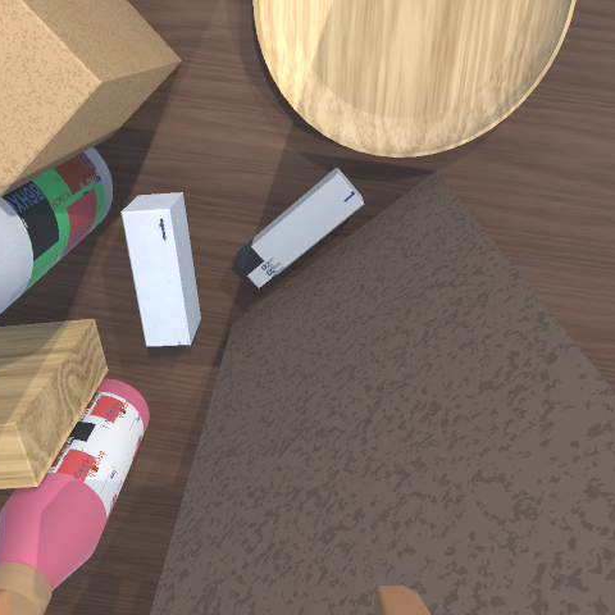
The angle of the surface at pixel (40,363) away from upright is 0 deg.
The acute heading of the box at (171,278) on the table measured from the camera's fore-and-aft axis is 5 deg.
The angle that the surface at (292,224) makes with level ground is 1 deg.
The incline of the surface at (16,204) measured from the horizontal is 90 deg.
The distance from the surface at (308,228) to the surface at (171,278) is 7.5cm.
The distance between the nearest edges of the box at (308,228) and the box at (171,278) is 2.5cm.
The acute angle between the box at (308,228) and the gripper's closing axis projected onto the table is 42 deg.
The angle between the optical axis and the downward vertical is 25 deg.
